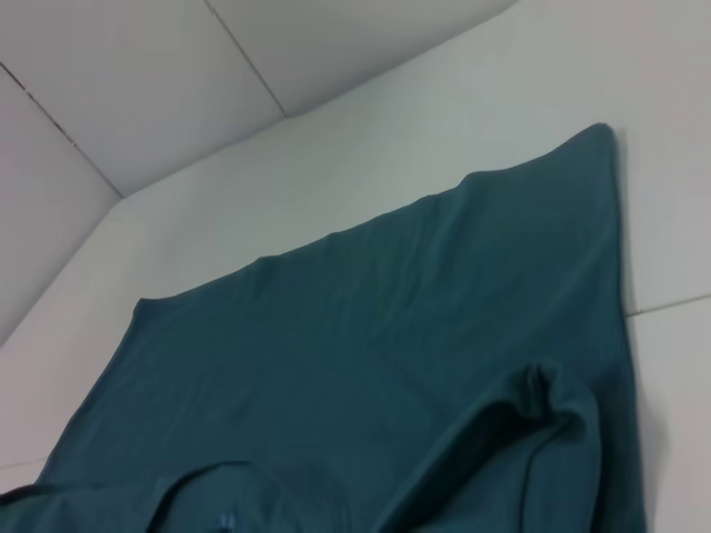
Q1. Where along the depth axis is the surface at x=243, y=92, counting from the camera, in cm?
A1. Maybe 102.3cm.

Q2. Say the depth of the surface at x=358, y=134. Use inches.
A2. 32.1in, roughly.

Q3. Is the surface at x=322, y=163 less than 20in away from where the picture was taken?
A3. no

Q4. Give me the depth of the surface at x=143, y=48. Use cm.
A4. That's 101.7cm.

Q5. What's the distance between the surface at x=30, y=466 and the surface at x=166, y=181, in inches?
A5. They're about 23.8in apart.

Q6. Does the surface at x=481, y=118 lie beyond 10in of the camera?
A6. yes

